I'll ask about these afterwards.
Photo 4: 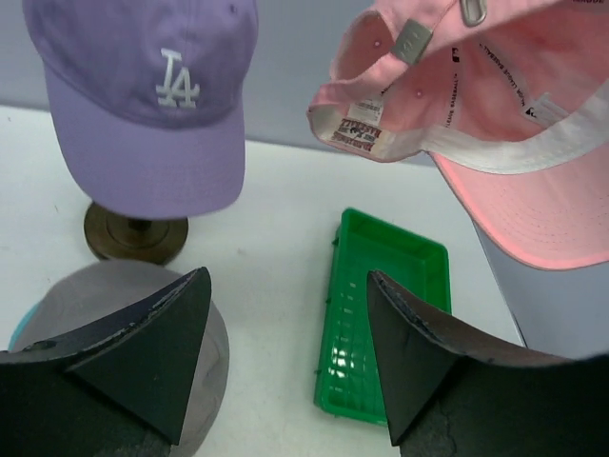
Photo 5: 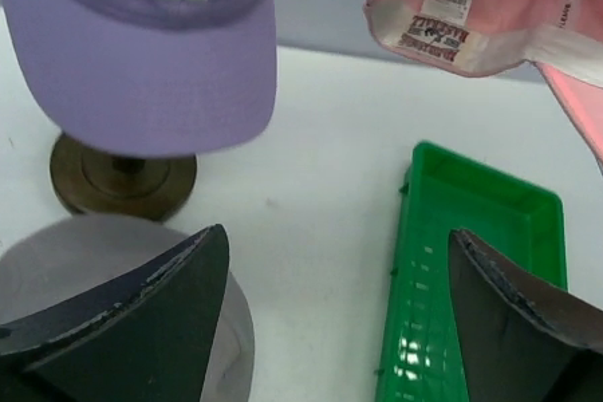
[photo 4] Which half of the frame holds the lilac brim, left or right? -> Left
